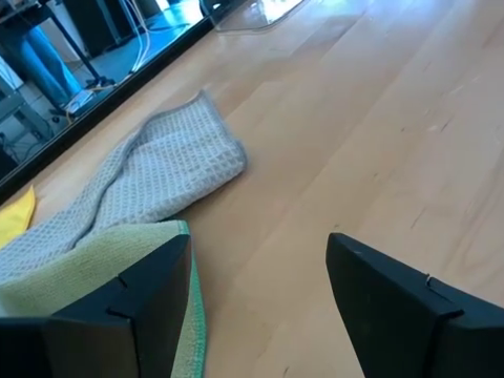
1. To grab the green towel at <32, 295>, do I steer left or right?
left
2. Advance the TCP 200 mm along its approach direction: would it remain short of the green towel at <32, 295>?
no
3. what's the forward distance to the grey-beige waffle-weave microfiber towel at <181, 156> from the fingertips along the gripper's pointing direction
roughly 23.2 cm
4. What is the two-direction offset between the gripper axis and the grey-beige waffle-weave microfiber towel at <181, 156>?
5.2 cm left and 2.7 cm down
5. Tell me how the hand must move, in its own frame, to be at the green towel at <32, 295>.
14.4 cm left, 9.4 cm down and 10.1 cm forward
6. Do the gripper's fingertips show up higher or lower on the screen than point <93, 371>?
higher
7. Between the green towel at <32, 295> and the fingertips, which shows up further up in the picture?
the fingertips
